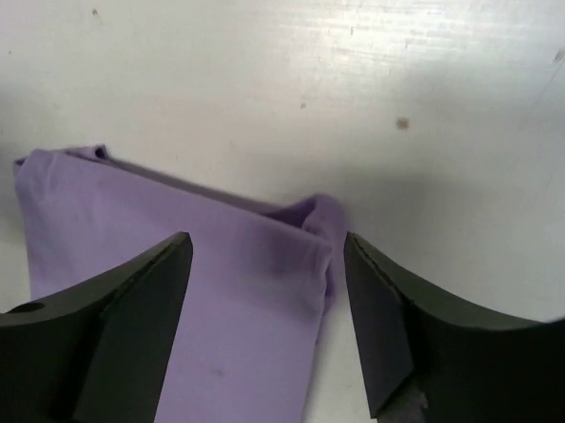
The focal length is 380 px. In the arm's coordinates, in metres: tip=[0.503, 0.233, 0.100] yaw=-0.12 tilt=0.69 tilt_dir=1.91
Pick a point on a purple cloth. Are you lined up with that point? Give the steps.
Purple cloth: at (82, 229)
Going straight down, the gripper lands at: (321, 192)
Offset right in the image ≈ -0.167 m
Offset up in the image ≈ -0.037 m
Image right, in the arm's axes = (cos(yaw), sin(yaw)) = (cos(-0.12), sin(-0.12)) = (0.993, -0.120)
Image up, in the arm's axes = (-sin(yaw), cos(yaw)) = (0.120, 0.993)
Move = offset right × image right + offset up × image up = -0.167 × (0.993, -0.120) + (-0.037) × (0.120, 0.993) = (-0.170, -0.017) m
Target = tip + move = (0.503, 0.233) + (-0.170, -0.017) = (0.333, 0.216) m
Distance to move = √((-0.170)² + (-0.017)²) = 0.171 m
Lined up (within 0.02 m)? 0.171 ≥ 0.02, so no
